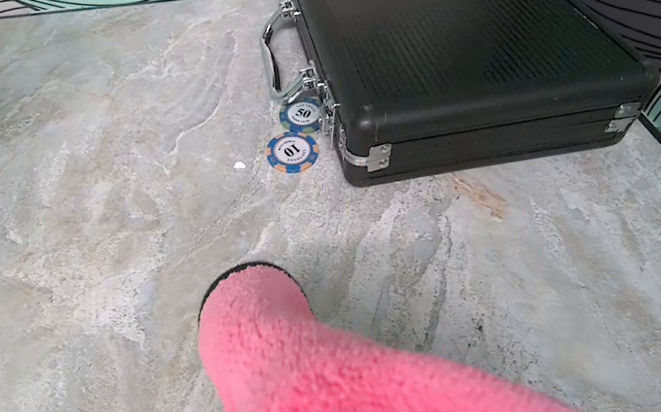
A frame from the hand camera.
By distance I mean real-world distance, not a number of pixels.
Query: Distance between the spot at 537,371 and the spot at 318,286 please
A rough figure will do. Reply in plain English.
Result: approx 12 cm
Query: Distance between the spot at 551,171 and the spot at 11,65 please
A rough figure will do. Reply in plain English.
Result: approx 49 cm
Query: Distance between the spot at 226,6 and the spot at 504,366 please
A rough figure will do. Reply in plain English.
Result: approx 42 cm
